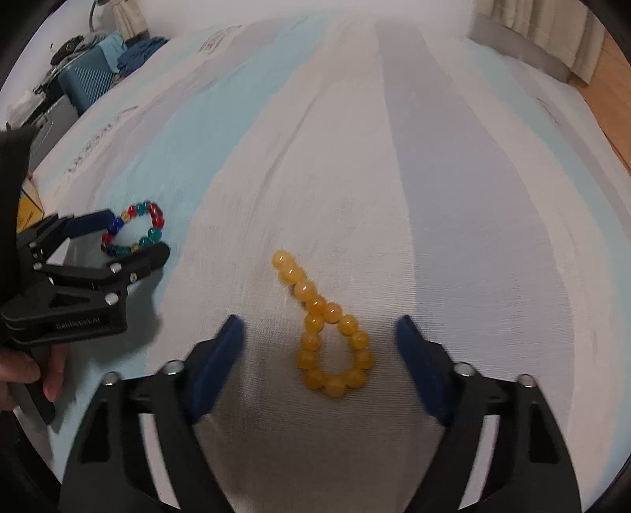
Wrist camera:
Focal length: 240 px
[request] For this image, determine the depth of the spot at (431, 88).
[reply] approximately 0.287 m
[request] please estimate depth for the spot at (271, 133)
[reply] approximately 0.207 m
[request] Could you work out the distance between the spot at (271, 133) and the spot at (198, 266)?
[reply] approximately 0.146 m
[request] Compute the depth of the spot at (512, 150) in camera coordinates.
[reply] approximately 0.211 m
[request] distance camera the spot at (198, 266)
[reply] approximately 0.137 m
